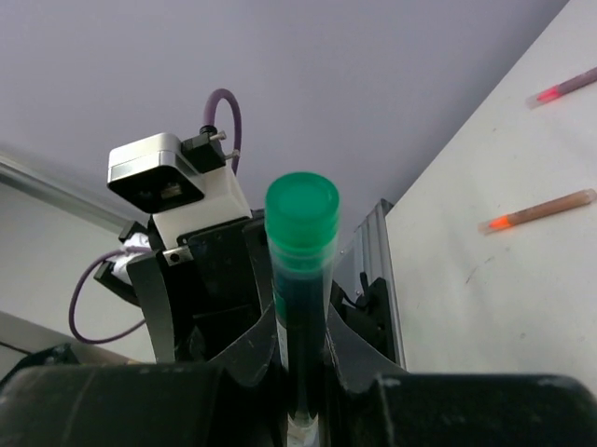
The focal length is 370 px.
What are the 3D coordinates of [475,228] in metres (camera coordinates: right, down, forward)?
(0.197, -0.001, 0.425)

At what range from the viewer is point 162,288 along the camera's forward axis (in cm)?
20.5

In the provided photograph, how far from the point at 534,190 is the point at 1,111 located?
84.7 cm

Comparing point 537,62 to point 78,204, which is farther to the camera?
point 78,204

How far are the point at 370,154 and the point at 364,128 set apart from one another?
0.163ft

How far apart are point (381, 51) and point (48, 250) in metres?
2.370

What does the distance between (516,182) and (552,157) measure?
42 millimetres

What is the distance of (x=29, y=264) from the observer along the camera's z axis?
2.198 m

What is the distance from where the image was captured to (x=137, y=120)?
642 millimetres

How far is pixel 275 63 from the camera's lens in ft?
1.863

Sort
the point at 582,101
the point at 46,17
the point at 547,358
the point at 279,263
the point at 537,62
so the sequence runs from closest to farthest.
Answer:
the point at 279,263, the point at 547,358, the point at 582,101, the point at 537,62, the point at 46,17

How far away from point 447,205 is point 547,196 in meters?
0.157

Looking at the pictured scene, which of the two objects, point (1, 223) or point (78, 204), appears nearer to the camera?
point (78, 204)

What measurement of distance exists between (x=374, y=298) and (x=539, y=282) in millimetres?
256

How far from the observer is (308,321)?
7.4cm

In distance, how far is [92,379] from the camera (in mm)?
34

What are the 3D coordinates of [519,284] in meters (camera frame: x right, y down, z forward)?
(0.195, 0.050, 0.333)

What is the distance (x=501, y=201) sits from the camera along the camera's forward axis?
1.323ft

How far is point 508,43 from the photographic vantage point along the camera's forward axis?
519mm

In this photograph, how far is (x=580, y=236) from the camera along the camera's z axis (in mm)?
298

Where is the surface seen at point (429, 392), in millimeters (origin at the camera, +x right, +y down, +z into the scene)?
(11, 15, 33)

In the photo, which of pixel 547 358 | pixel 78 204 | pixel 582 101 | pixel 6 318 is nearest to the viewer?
pixel 547 358

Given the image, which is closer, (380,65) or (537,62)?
(537,62)
